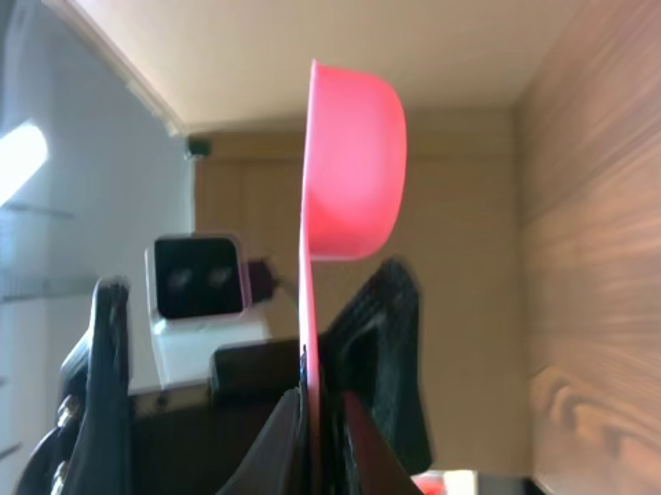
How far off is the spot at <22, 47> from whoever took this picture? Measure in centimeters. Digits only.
241.1

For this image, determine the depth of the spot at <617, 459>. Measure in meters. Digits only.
0.608

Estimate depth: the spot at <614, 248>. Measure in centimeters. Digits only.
60.1

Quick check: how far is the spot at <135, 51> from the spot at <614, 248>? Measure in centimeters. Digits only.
81.4

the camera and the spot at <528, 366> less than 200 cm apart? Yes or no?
Yes.

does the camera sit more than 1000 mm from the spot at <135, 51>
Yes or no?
No.

